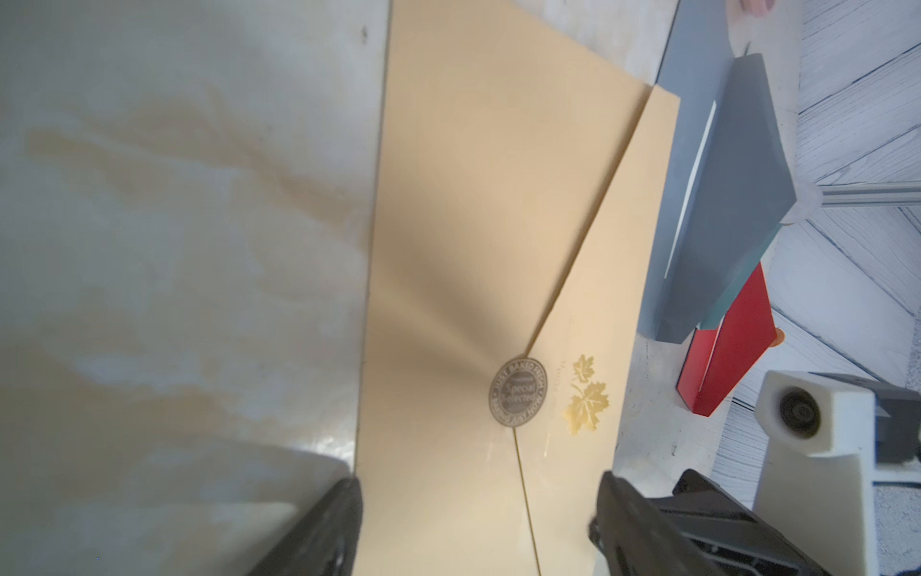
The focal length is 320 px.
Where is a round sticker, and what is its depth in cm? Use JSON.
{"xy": [519, 391], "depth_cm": 12.1}
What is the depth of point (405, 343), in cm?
9.1
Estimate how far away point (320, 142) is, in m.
0.070
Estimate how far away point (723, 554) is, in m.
0.139
